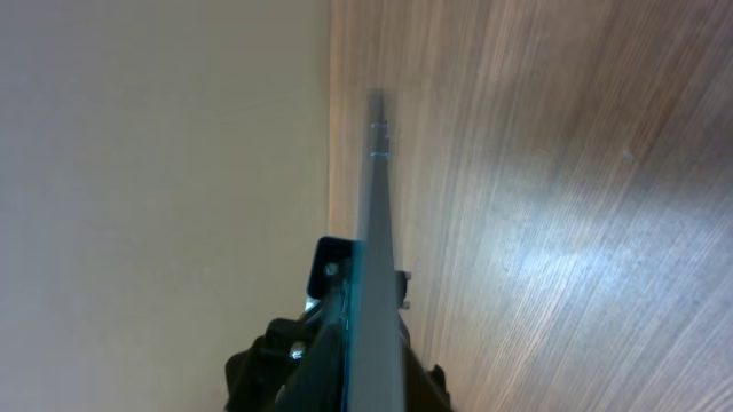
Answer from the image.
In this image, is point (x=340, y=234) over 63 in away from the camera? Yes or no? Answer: no
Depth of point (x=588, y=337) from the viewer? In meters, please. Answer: 0.366 m
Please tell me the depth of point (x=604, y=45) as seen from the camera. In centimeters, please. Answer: 27.7 cm
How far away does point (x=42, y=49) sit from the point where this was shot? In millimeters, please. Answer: 321 mm
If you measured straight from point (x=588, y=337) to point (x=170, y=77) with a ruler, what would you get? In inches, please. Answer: 20.0 in
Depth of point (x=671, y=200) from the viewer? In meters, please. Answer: 0.277 m
